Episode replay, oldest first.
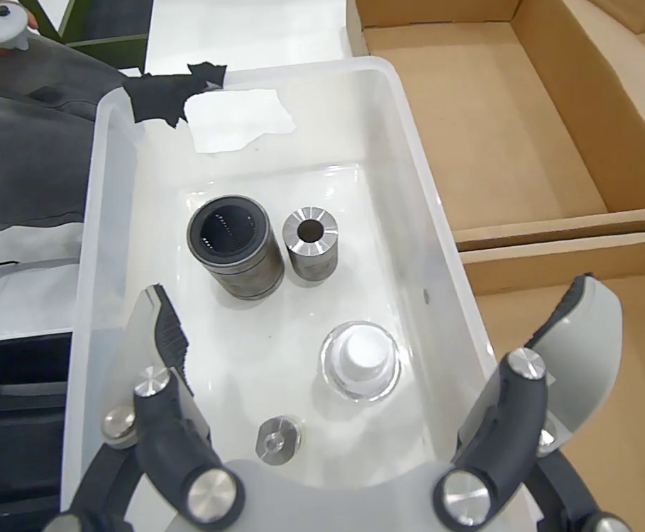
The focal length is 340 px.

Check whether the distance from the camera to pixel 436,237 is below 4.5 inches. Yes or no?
no
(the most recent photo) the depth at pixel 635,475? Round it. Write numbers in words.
eight inches
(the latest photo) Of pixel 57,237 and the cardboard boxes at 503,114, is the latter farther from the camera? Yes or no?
no
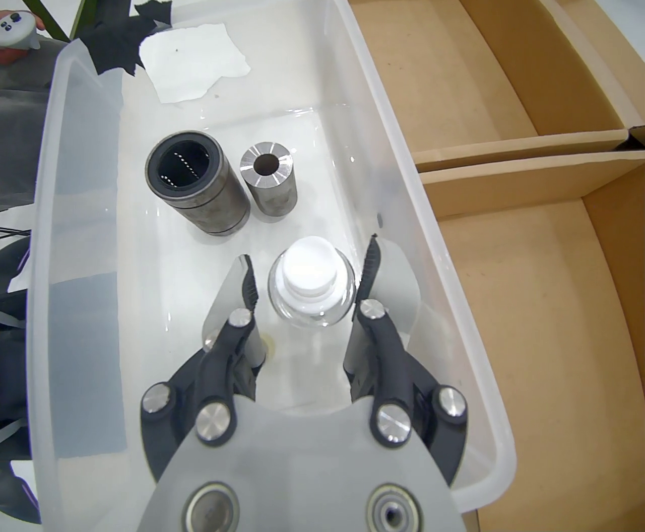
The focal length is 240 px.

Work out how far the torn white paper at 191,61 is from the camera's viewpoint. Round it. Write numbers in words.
seven inches
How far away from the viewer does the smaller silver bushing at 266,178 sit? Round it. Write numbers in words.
seven inches
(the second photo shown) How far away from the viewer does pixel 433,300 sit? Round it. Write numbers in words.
five inches
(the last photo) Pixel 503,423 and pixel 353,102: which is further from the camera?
pixel 353,102
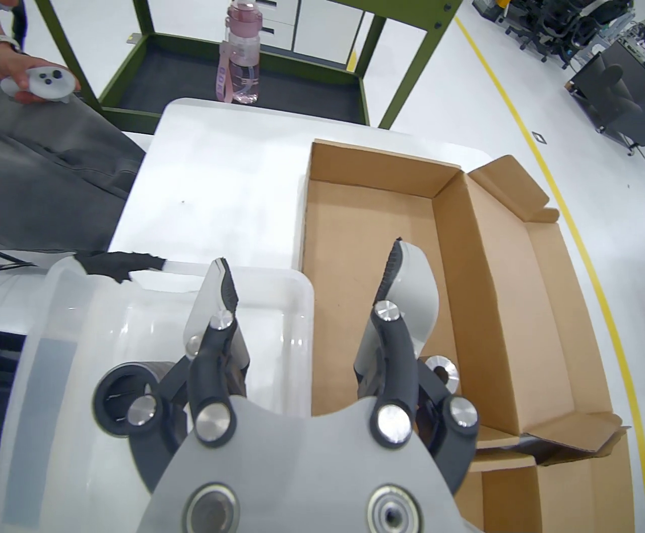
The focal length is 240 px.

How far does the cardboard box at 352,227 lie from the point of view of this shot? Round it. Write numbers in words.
thirteen inches
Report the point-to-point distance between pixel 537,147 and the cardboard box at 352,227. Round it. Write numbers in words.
eighty-six inches
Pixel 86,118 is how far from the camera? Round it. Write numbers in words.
sixteen inches
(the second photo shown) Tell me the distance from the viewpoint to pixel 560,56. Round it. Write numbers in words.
seven inches
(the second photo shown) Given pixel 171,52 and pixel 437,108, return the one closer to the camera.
pixel 171,52
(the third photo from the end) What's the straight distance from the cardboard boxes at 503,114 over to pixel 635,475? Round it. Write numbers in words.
thirteen inches
